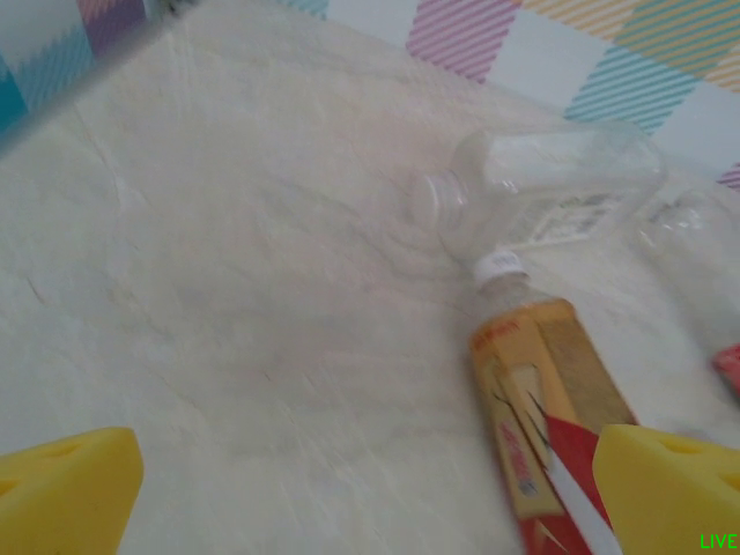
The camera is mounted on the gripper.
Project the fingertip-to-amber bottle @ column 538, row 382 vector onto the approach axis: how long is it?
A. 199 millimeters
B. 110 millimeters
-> B.
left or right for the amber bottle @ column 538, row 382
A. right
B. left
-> A.
